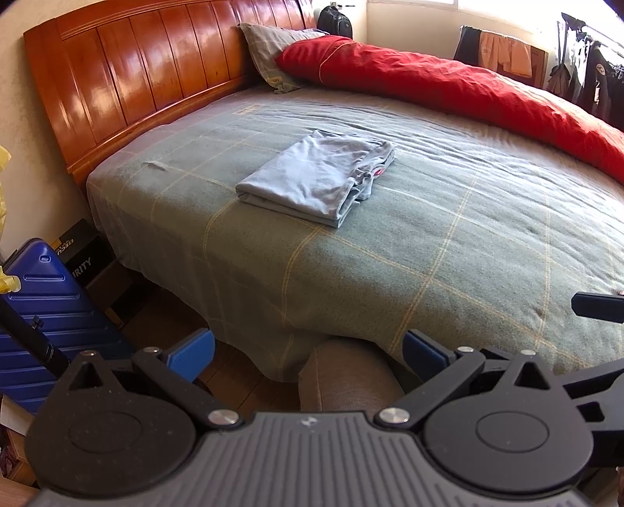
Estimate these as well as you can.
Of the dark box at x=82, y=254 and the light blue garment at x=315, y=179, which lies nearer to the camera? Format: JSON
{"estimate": "light blue garment"}

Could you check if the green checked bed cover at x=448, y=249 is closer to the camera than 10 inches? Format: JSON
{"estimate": false}

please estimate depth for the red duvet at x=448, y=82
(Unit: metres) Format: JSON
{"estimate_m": 0.734}

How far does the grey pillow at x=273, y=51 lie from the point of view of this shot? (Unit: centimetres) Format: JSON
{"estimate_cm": 99.8}

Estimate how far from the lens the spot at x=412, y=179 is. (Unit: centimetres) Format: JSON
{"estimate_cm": 47.1}

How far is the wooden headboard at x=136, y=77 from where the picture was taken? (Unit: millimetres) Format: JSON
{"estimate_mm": 690}

